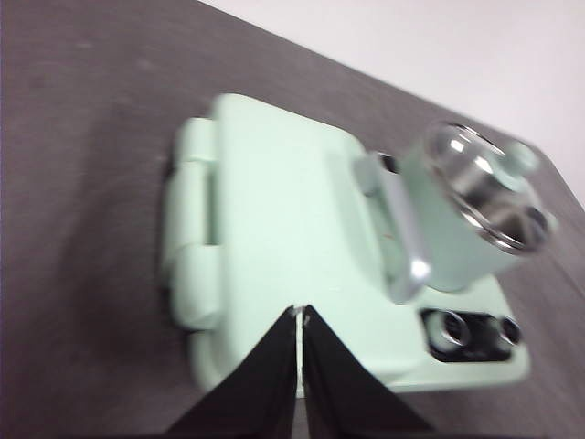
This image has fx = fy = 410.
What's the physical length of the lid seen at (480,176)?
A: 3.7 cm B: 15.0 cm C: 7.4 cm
B
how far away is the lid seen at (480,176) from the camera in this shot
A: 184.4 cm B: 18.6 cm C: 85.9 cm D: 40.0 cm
D
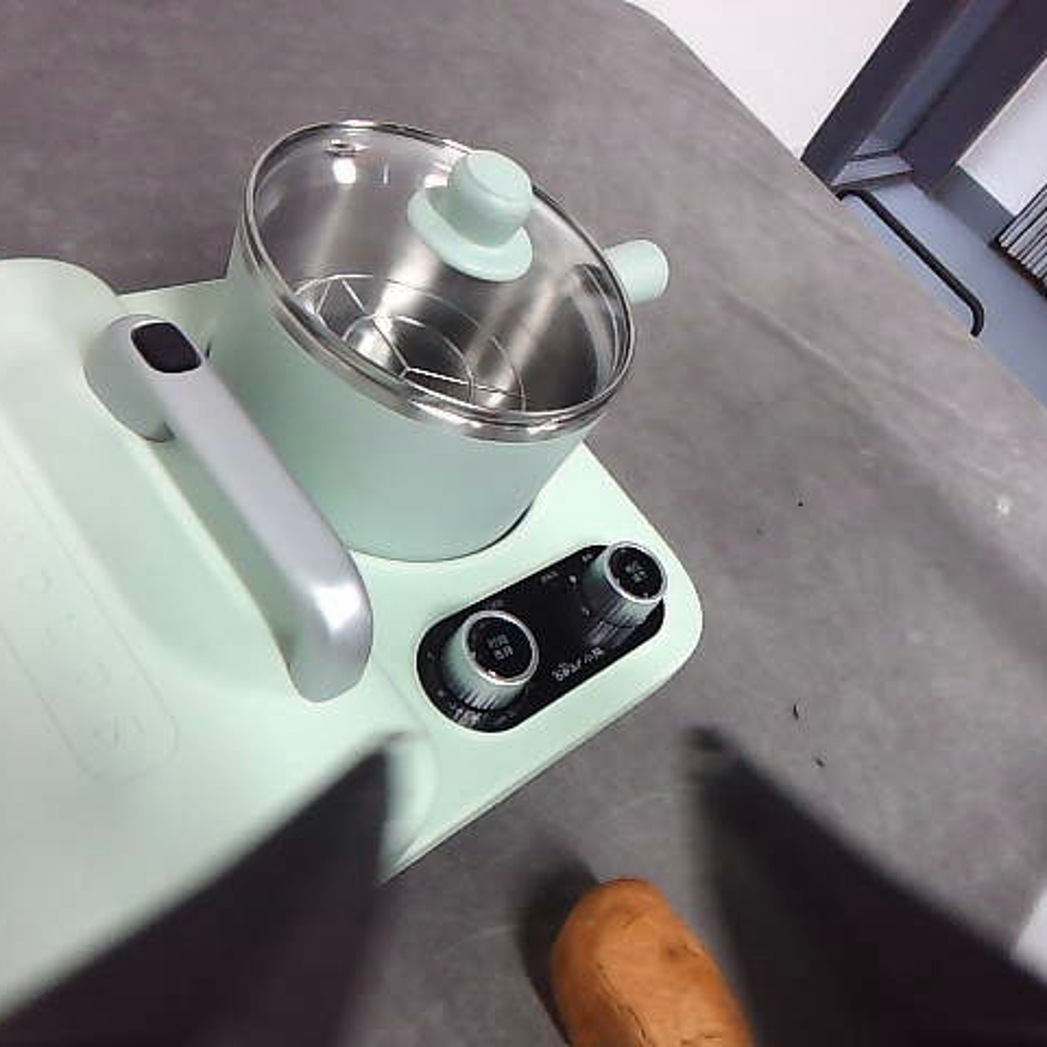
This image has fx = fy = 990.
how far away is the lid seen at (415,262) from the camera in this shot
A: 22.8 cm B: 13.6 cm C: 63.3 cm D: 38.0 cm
D
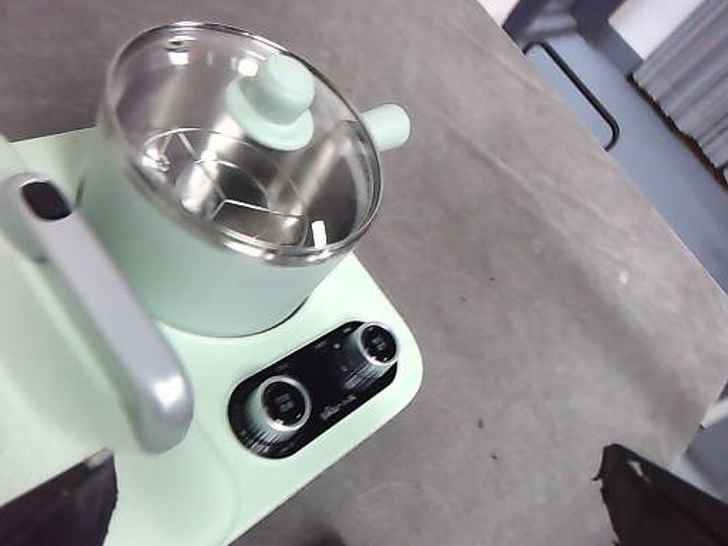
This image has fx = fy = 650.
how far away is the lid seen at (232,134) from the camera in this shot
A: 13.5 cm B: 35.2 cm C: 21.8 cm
B
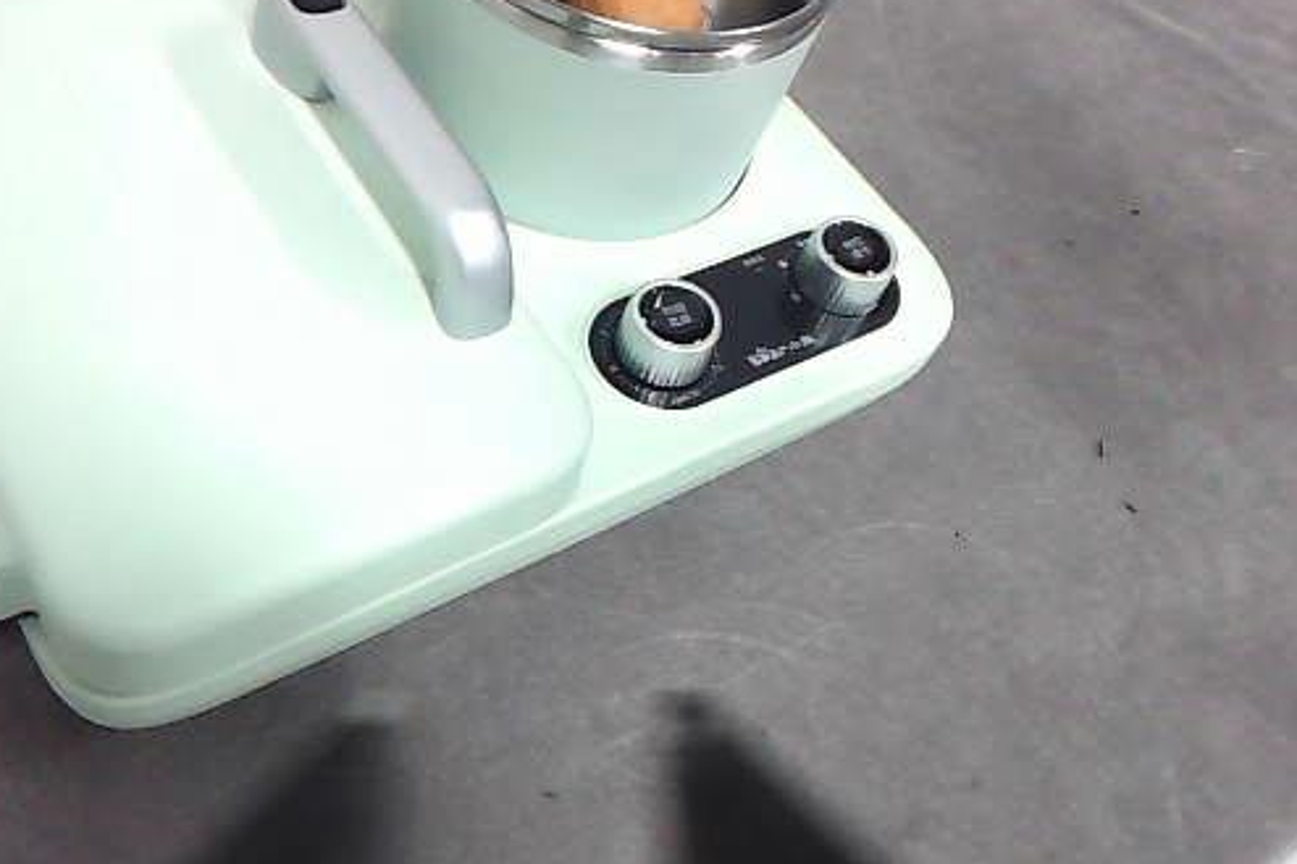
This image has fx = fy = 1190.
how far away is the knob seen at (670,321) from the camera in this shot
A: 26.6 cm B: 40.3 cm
B
